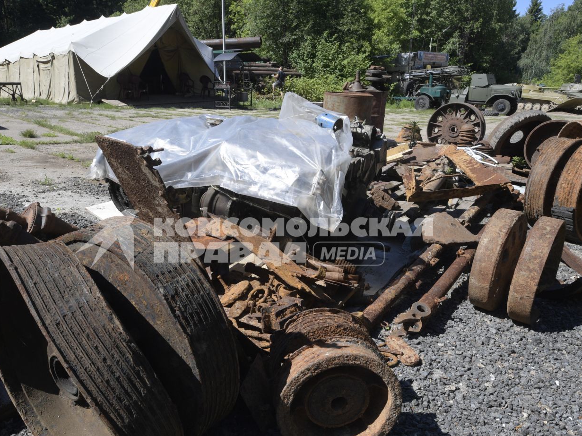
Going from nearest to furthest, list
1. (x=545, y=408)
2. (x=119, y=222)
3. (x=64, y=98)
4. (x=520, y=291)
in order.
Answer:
(x=119, y=222), (x=545, y=408), (x=520, y=291), (x=64, y=98)

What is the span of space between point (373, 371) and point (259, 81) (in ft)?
79.7

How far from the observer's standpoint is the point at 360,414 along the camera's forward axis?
2.35 metres

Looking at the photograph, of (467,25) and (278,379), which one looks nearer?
(278,379)

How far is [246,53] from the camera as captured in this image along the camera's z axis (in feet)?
85.5

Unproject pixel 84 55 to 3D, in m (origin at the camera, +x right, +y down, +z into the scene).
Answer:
(-7.86, -6.18, 16.49)

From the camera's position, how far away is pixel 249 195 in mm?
3699

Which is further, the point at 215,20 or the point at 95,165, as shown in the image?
the point at 215,20

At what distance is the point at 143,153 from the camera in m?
3.18

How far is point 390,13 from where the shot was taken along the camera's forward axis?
43.5m

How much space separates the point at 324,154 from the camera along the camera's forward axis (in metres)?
3.90

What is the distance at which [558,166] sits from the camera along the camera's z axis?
5.04 m

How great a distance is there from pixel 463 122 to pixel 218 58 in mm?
14145

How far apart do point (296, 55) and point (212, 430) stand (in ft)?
98.1

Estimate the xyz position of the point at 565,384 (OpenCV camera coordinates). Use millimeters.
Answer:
(1762, 1086, 2981)

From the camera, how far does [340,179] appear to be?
387 centimetres

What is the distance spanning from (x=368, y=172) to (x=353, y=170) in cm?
69

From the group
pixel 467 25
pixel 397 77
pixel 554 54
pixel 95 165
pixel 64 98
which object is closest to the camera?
pixel 95 165

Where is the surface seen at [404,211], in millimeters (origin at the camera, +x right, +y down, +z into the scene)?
(1507, -77, 6126)

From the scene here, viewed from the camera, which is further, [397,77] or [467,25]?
[467,25]

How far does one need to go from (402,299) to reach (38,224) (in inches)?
120

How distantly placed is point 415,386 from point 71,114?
15007 millimetres

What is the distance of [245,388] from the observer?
91.0 inches
